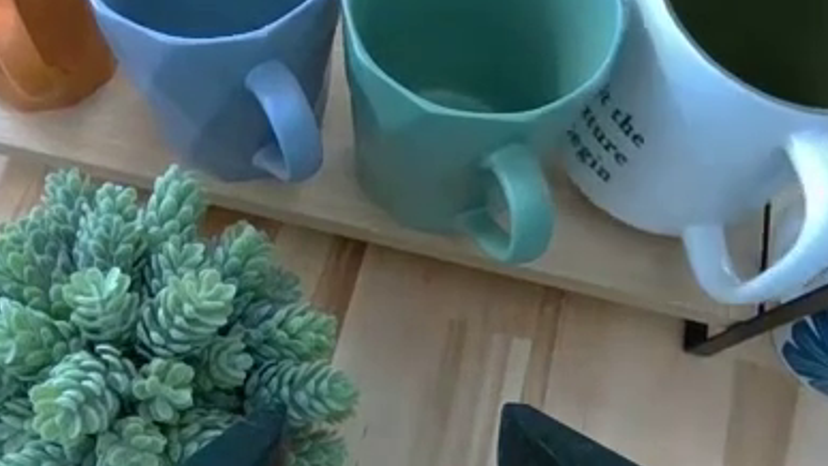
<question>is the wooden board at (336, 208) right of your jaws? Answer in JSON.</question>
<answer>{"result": false}</answer>
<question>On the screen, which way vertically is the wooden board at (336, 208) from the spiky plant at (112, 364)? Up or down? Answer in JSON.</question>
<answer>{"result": "up"}</answer>
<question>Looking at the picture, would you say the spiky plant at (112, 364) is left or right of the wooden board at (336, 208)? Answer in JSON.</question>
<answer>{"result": "left"}</answer>
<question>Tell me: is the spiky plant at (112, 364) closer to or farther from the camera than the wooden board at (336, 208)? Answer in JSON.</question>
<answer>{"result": "closer"}</answer>
